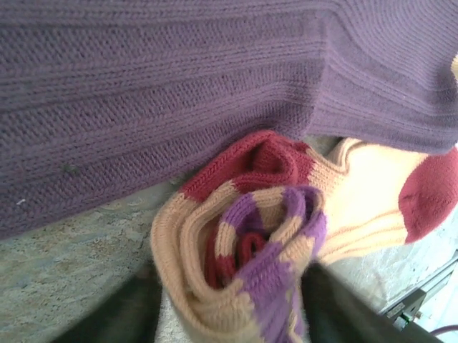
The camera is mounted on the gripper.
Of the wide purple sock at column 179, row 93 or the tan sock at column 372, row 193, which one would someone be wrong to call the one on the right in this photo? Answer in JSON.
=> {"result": "the wide purple sock"}
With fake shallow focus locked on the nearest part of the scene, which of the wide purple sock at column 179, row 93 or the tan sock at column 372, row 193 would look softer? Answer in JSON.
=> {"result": "the tan sock"}
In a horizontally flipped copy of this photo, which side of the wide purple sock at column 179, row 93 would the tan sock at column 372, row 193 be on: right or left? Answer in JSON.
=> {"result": "left"}
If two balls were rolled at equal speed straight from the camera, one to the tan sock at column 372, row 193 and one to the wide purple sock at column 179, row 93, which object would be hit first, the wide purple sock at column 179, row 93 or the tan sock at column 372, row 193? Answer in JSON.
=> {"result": "the wide purple sock"}
